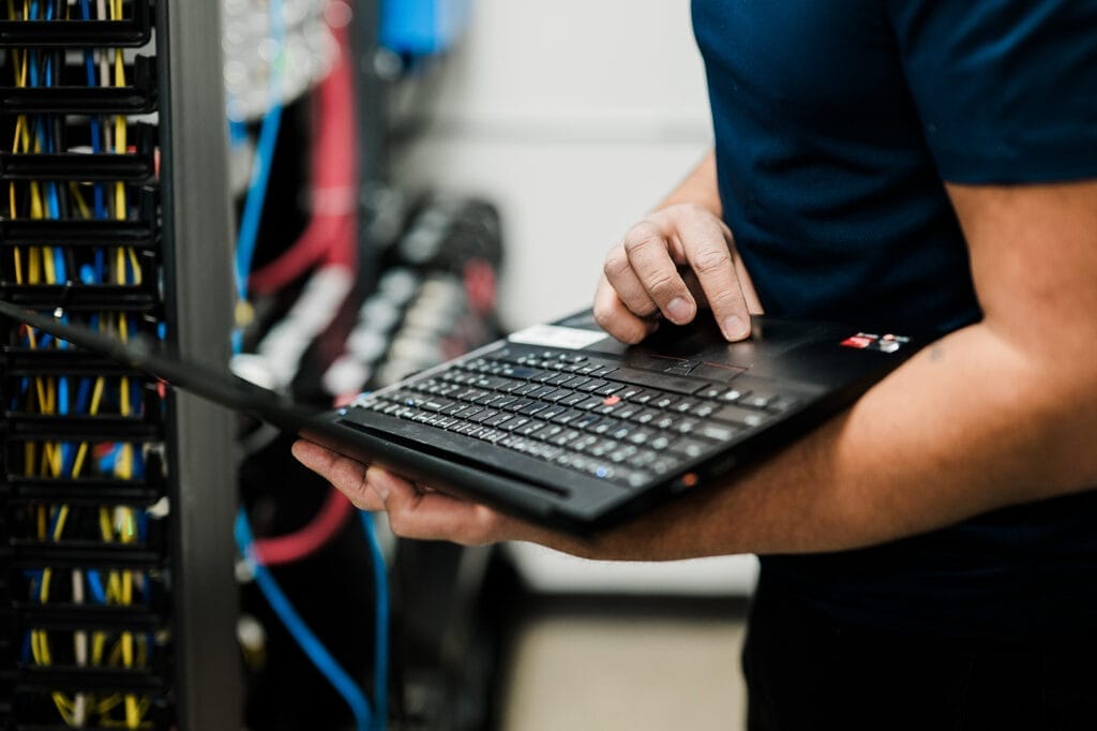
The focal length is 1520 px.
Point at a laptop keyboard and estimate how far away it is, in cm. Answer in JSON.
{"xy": [587, 411], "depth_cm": 85.0}
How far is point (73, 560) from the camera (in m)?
0.952
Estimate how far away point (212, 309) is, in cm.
96.7
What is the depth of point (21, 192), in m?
0.938
